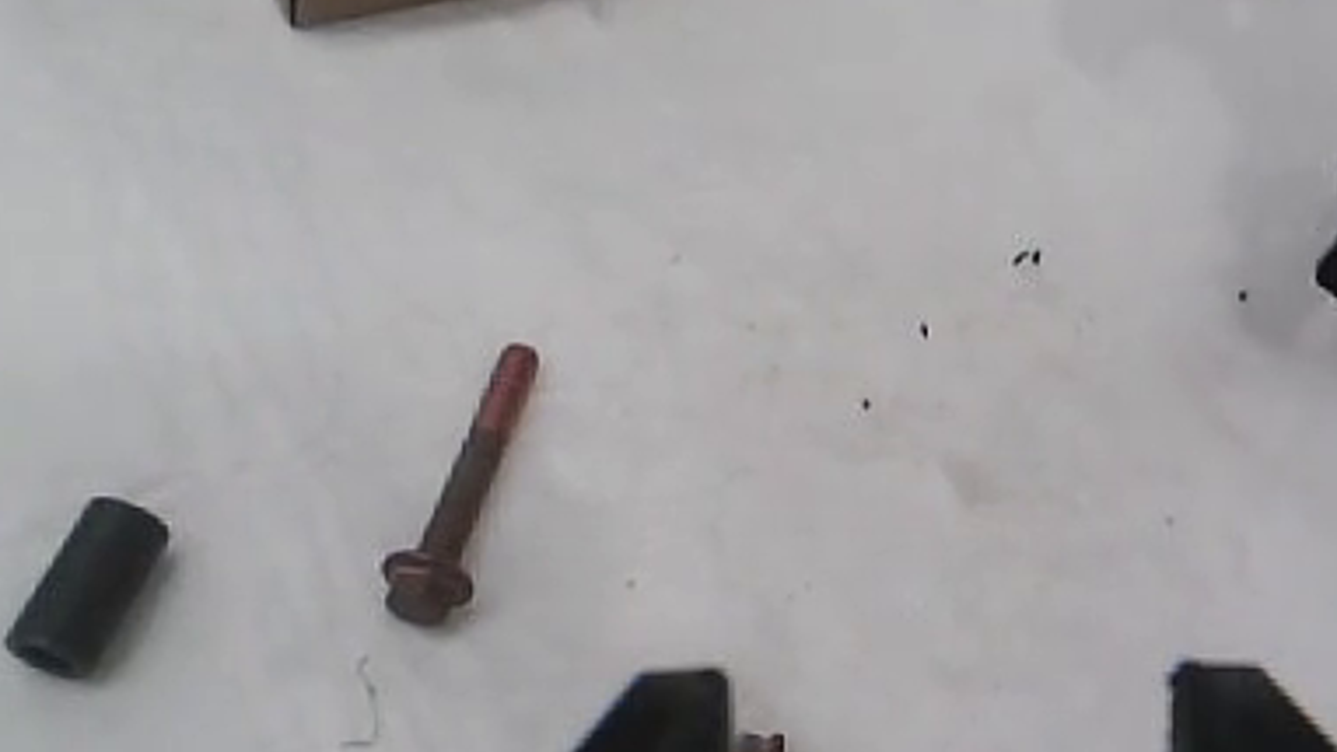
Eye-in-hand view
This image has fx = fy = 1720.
<question>What distance is the loose sleeve seen at (x=89, y=585) from the camera at?</question>
<answer>35.3 cm or so.</answer>
<question>What does the loose sleeve seen at (x=89, y=585) measure across?</question>
<answer>About 1.8 cm across.</answer>
